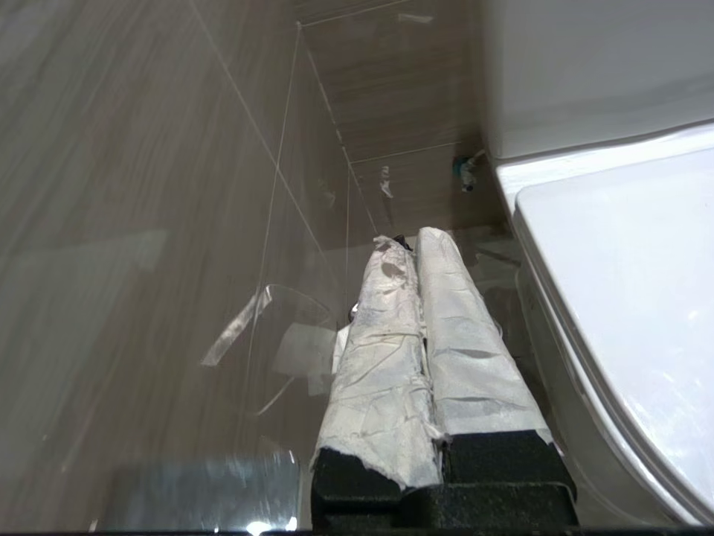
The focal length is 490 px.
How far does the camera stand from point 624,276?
0.540 meters

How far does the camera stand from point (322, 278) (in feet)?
2.384

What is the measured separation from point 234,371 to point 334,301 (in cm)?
35.9

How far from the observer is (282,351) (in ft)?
1.766

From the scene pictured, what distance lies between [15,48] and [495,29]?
484 millimetres

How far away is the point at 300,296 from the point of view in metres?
0.626

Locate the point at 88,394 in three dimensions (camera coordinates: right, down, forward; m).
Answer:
(-0.143, 0.068, 0.259)

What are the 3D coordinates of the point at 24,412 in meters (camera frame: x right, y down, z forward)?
(-0.151, 0.066, 0.221)

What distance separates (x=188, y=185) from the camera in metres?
0.385

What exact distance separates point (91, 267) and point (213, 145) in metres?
0.194

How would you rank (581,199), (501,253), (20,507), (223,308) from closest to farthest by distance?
(20,507), (223,308), (581,199), (501,253)

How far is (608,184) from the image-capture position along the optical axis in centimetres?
62.3

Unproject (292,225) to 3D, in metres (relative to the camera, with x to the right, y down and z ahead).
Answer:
(-0.083, -0.054, 0.626)

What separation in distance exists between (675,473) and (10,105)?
554mm

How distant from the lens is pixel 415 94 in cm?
94.7

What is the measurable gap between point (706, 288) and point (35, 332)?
589 mm

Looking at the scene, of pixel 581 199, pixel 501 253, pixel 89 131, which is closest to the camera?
pixel 89 131

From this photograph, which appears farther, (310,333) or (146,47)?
(310,333)

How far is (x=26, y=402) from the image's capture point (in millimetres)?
222

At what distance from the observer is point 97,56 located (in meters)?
0.299

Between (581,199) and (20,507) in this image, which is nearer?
(20,507)

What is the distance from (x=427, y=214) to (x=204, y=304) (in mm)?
912

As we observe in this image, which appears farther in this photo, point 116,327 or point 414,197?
point 414,197
